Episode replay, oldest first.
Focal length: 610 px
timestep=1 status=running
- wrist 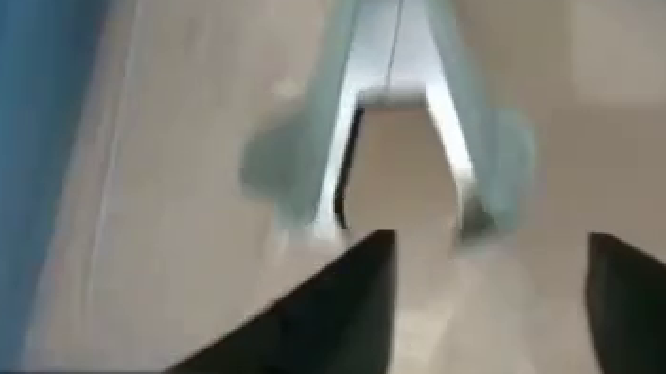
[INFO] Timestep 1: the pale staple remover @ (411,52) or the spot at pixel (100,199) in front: The pale staple remover @ (411,52)
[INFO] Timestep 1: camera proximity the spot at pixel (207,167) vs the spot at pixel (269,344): The spot at pixel (269,344)
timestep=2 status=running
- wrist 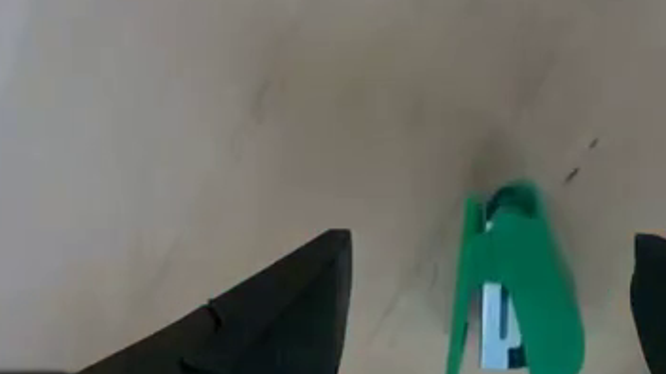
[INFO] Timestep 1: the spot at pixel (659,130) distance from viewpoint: 11.3 cm
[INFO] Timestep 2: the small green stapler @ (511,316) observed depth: 11.5 cm
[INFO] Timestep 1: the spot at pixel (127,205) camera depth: 14.5 cm
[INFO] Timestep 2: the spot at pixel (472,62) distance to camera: 11.0 cm
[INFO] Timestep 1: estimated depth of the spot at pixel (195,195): 14.0 cm
